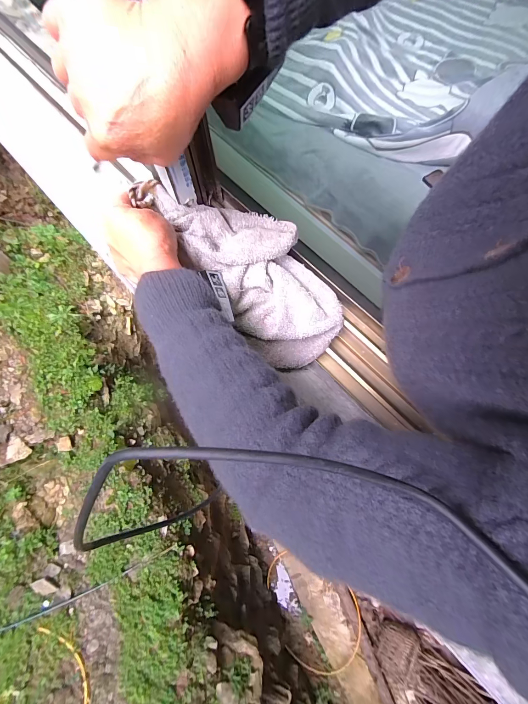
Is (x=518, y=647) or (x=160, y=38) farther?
(x=160, y=38)

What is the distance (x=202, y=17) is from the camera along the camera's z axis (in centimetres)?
17.6

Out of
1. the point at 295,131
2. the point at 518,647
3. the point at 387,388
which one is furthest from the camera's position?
the point at 295,131

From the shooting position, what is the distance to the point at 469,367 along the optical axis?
0.548 ft

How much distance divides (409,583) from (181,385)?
176 mm

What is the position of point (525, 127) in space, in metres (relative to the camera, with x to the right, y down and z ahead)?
(0.146, -0.125, 0.163)

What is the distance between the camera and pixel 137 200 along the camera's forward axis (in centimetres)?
33.1

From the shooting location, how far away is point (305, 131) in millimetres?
1055

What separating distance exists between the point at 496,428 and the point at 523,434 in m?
0.02

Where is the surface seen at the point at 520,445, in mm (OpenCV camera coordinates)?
(119, 43, 135)

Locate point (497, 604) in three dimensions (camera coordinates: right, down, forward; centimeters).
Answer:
(8.9, 9.6, 11.1)

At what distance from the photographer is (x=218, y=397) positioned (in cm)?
20.1

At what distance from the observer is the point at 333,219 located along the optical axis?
3.585ft

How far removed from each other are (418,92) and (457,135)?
35.7 centimetres

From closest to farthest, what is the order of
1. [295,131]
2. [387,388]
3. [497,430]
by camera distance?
[497,430] < [387,388] < [295,131]

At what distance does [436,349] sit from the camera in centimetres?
19.2

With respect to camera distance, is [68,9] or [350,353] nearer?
[68,9]

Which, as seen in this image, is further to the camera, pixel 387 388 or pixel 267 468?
pixel 387 388

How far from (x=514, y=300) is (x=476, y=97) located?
127.0cm

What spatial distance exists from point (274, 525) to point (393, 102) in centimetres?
136.8

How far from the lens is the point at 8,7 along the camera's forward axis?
55.8cm

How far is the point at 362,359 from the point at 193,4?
0.30 meters

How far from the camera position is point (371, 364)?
321 millimetres
